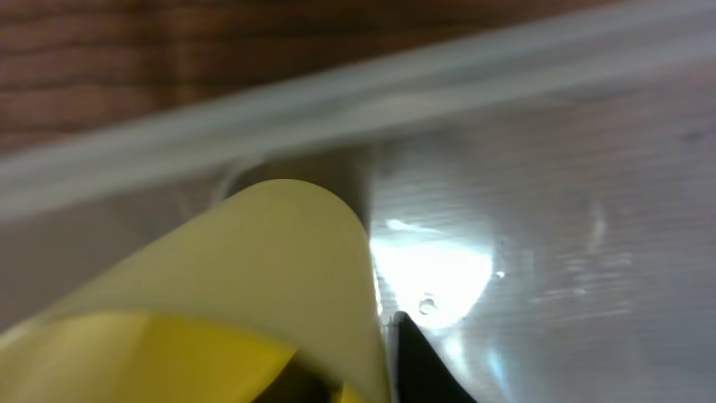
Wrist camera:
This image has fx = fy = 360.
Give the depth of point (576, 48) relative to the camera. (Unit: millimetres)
Point (576, 48) sits about 112 millimetres away.

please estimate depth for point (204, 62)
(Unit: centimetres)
Close to 12 centimetres.

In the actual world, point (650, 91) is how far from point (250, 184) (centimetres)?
~14 centimetres

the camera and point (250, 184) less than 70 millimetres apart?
no

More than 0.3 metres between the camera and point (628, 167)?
no

